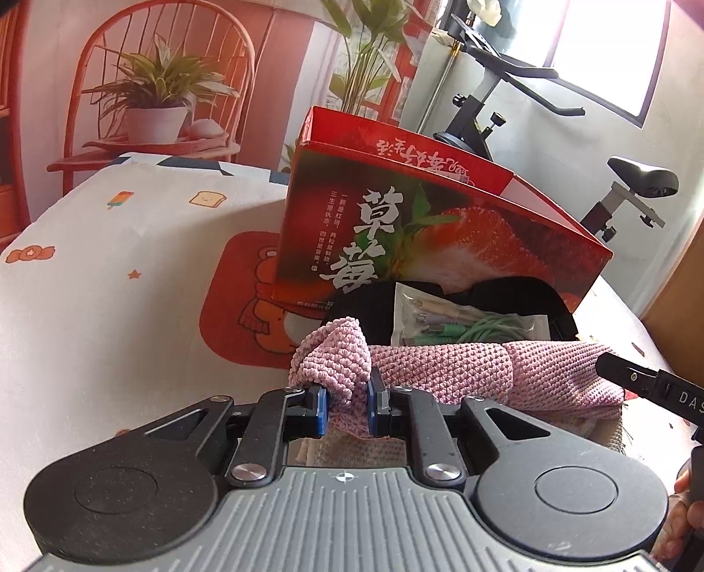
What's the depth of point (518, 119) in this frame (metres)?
1.080 metres
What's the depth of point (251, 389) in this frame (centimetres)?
19.4 centimetres
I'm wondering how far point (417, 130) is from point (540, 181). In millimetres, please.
620 millimetres
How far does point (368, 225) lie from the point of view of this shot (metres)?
0.220 metres
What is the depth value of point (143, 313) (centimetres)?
21.1 centimetres
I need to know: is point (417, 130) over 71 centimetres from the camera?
Yep
